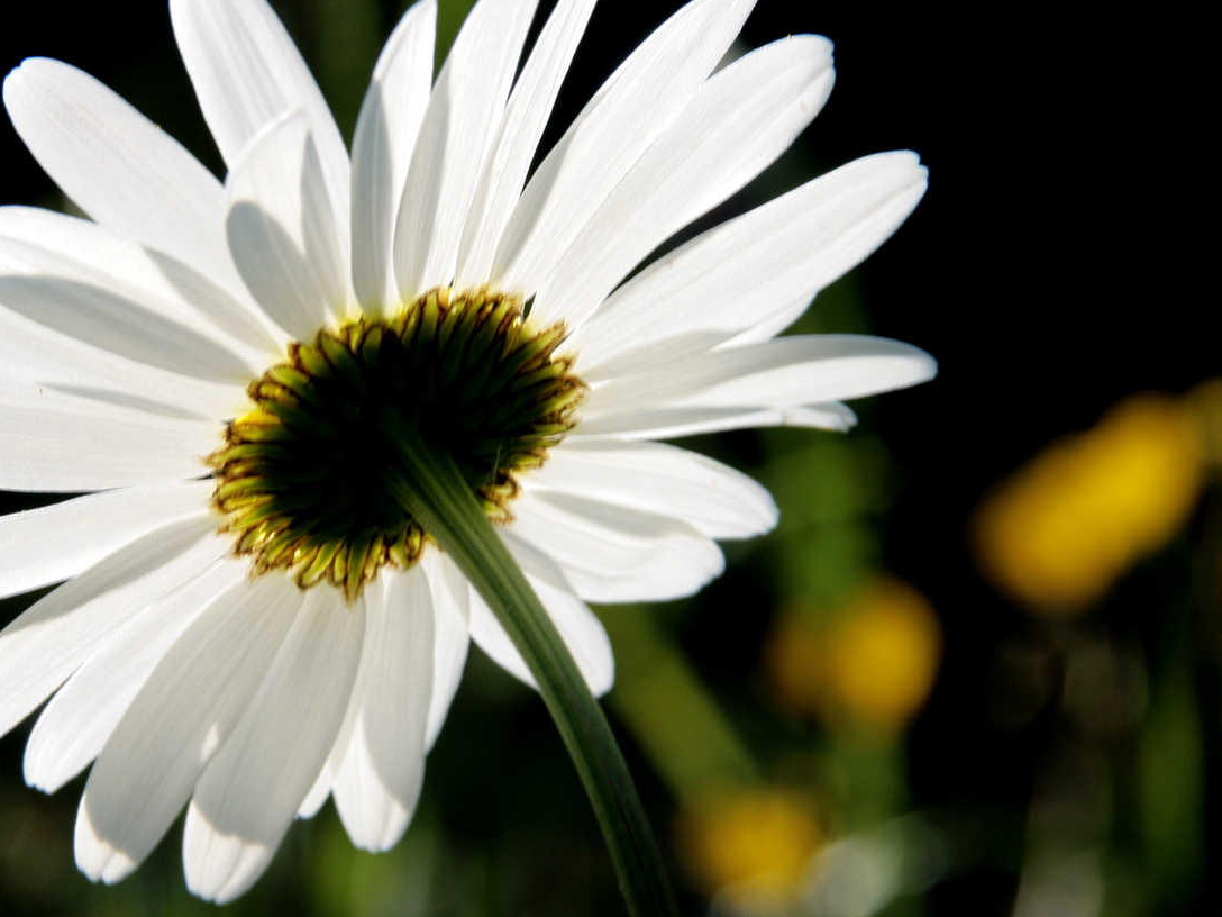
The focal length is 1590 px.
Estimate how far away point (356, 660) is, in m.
0.076
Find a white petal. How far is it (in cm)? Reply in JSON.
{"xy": [0, 432], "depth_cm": 6.6}
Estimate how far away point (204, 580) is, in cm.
7.5
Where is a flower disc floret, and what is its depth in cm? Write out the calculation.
Pixel: (350, 415)
Opposite edges: (224, 526), (565, 330)
Size in pixels = √((565 − 224)² + (526 − 330)²) = 393 px
Physical size ≈ 1.8 cm
Depth = focal length × physical size ÷ size in pixels = 1590 × 1.8 ÷ 393 = 7.3 cm
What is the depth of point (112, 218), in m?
0.063
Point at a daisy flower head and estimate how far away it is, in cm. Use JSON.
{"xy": [312, 386], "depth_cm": 7.3}
